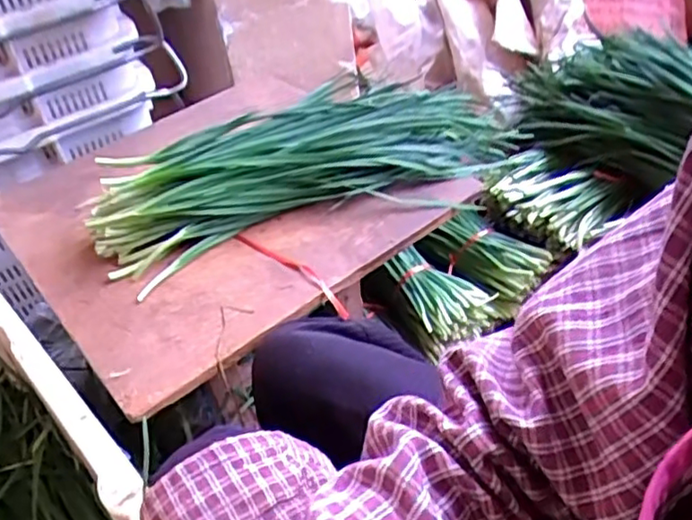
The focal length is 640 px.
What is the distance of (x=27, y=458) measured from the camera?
751 mm

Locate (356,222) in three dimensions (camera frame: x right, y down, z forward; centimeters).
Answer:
(1.1, -3.8, 65.2)

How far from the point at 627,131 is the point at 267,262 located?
544mm

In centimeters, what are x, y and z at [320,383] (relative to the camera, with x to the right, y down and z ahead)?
(-1.9, 9.4, 48.8)

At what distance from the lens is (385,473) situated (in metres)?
0.281

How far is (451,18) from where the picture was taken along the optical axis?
1.232 meters

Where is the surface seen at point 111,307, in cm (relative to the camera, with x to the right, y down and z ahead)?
(-22.3, 4.5, 60.8)

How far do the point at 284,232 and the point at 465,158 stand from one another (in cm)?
22.5

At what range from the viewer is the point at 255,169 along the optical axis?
0.648 m

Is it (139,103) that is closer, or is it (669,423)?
(669,423)

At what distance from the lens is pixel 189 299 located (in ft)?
1.977

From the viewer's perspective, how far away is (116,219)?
2.043ft

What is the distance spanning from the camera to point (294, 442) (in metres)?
0.438

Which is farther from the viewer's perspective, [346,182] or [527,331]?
[346,182]

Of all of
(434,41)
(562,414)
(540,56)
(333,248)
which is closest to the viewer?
(562,414)

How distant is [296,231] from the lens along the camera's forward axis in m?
0.649

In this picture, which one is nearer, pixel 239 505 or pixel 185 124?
pixel 239 505

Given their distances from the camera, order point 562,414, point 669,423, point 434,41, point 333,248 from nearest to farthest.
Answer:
point 669,423 < point 562,414 < point 333,248 < point 434,41

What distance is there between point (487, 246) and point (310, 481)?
24.13 inches

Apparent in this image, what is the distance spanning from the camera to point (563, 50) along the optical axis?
1.047m

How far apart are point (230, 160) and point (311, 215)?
99mm

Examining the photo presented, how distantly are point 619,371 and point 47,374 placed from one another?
1.586ft

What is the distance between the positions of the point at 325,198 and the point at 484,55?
23.36 inches
